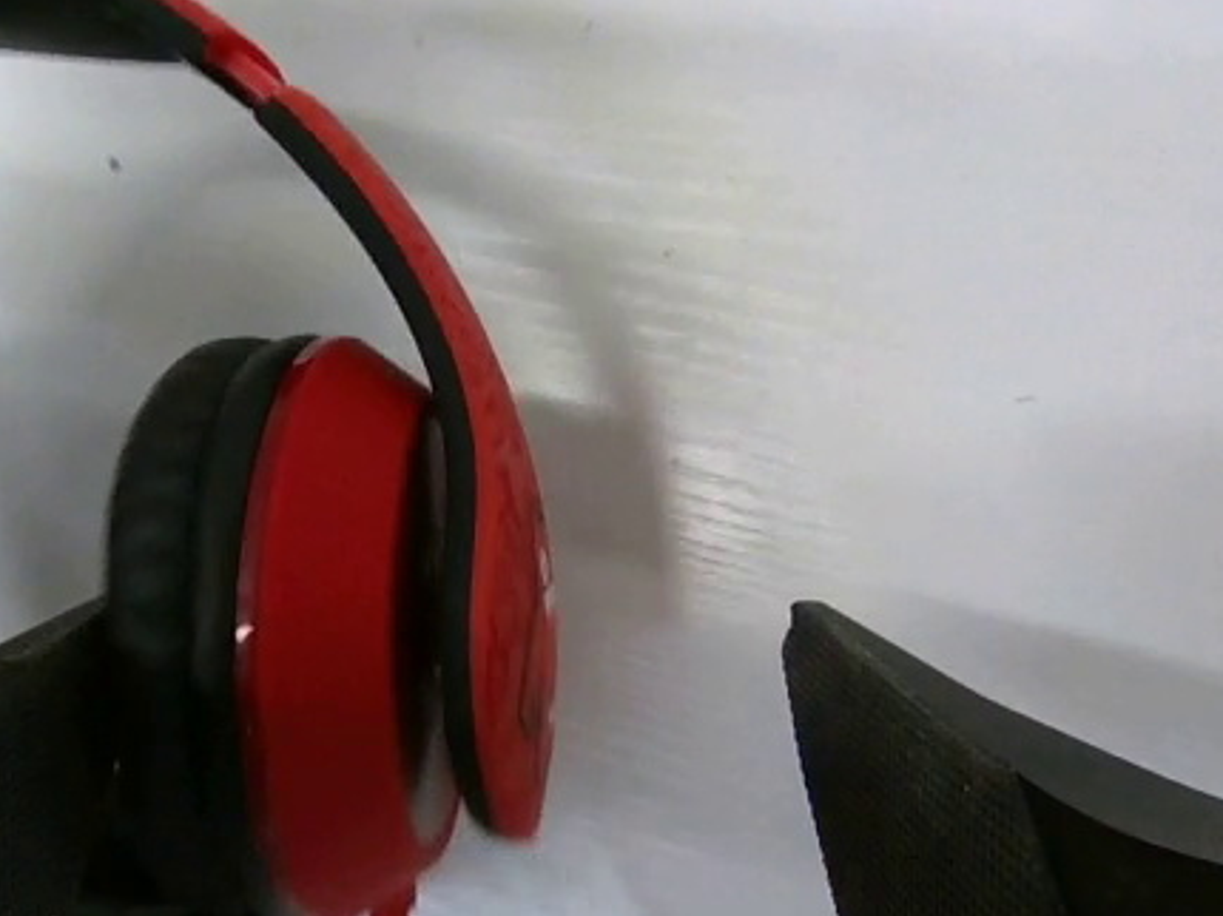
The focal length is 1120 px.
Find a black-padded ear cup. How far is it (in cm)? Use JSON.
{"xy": [194, 445], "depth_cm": 13.9}
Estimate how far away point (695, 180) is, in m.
0.23
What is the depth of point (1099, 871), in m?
0.07
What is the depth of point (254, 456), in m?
0.14
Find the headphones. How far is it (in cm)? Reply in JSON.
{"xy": [319, 638], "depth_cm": 13.5}
